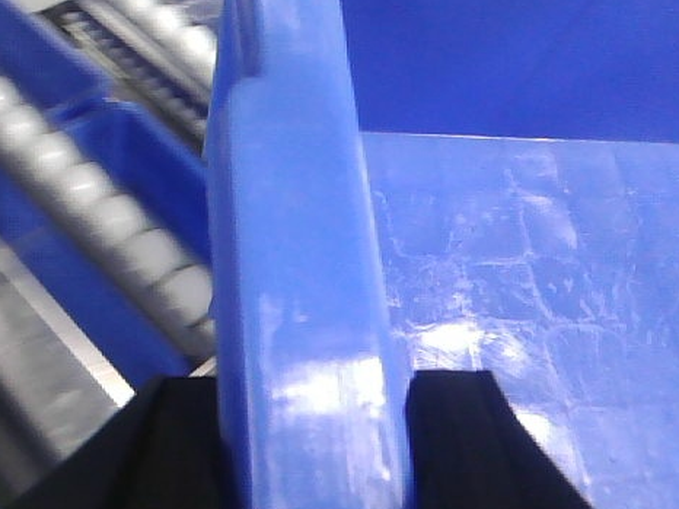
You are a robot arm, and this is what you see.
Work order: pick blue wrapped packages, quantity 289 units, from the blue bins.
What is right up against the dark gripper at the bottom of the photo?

a shiny blue package

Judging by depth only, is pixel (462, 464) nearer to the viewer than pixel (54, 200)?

yes

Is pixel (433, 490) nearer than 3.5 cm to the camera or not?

no

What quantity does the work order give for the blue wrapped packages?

289 units

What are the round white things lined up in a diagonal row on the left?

rollers or small wheels

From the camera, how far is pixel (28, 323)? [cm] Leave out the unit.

35.3

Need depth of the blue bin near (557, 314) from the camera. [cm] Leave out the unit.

30.8

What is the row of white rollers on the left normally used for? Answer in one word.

conveying

